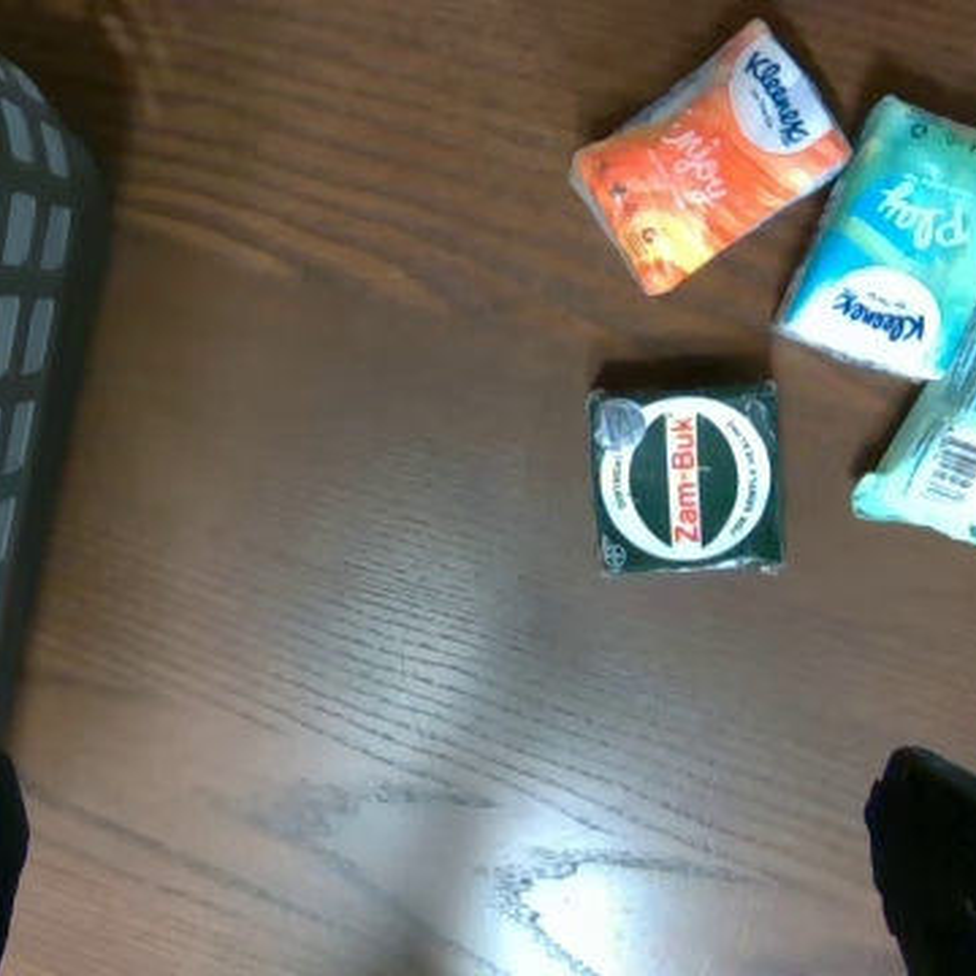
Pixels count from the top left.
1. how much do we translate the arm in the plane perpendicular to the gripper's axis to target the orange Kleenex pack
right 3.6 inches; up 1.9 inches
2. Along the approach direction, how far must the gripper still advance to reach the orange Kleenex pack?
8.5 inches
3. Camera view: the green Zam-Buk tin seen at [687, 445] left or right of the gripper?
right
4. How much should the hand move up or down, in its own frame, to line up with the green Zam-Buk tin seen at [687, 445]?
down 1.7 inches
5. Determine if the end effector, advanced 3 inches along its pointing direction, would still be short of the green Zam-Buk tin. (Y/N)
Y
